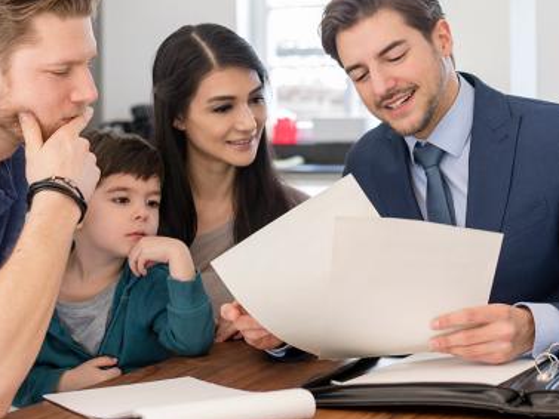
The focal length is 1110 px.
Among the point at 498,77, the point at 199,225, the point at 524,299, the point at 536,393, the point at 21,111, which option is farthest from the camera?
the point at 498,77

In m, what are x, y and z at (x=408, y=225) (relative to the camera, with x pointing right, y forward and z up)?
(0.15, 1.25, -0.02)

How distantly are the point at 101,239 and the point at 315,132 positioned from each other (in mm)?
3887

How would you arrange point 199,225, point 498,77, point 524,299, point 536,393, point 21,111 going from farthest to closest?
point 498,77 > point 199,225 > point 524,299 > point 21,111 > point 536,393

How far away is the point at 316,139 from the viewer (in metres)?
5.66

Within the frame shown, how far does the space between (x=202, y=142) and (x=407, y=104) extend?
45 centimetres

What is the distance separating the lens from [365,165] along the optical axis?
79.2 inches

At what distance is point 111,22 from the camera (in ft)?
20.3

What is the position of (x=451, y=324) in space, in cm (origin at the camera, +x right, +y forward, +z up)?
(21, 132, -14)

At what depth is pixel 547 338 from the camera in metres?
1.44

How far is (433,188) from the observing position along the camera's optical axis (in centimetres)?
193

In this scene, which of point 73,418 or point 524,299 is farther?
point 524,299

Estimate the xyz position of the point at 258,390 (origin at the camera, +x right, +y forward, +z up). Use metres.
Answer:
(-0.03, 1.40, -0.23)

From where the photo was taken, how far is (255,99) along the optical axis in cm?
219

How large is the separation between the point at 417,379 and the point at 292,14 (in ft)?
15.8

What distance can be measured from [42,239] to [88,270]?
58cm

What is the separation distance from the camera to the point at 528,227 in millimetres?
1809

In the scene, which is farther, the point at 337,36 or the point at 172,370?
the point at 337,36

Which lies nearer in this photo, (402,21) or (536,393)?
(536,393)

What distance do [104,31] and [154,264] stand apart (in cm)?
459

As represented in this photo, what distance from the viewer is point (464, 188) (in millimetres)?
1916

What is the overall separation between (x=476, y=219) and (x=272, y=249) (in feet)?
1.97

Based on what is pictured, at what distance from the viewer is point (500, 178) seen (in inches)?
71.9
